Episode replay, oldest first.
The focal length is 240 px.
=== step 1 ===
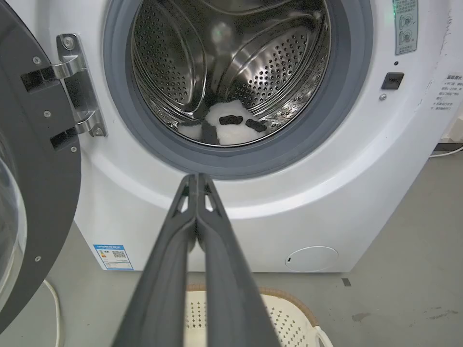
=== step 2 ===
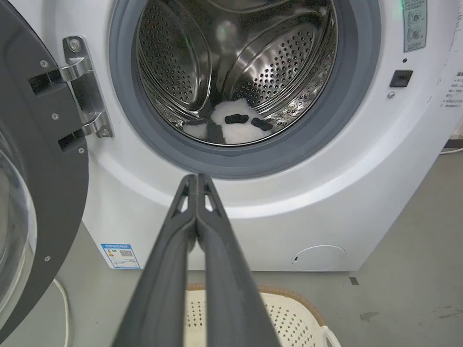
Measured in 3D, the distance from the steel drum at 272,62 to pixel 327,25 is 0.092 metres.
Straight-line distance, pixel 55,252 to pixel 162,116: 0.265 metres.
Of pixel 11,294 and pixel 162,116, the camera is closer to pixel 11,294.
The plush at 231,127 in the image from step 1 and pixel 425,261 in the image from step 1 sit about 0.632 metres from each other.
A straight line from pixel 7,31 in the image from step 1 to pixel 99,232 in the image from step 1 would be 0.384 metres long.
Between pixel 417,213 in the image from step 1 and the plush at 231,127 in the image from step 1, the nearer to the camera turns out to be the plush at 231,127 in the image from step 1.
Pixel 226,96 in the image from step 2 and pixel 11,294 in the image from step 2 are 0.397 metres apart.
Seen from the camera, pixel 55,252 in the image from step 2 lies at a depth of 0.300 metres.
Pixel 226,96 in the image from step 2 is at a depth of 0.428 metres.
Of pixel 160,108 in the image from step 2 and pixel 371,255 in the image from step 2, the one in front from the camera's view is pixel 160,108 in the image from step 2.
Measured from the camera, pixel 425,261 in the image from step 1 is 0.670 metres away.
